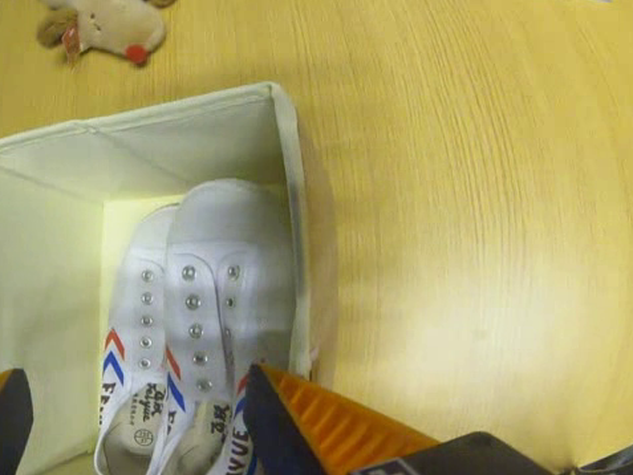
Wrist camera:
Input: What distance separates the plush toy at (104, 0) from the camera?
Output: Approximately 325 mm.
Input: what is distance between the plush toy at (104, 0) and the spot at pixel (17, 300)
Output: Approximately 331 mm.
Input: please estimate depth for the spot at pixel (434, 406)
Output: Approximately 308 mm.
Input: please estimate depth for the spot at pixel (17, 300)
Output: Approximately 243 mm.
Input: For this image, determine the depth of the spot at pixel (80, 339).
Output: Approximately 309 mm.
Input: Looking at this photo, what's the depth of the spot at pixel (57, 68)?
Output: Approximately 406 mm.
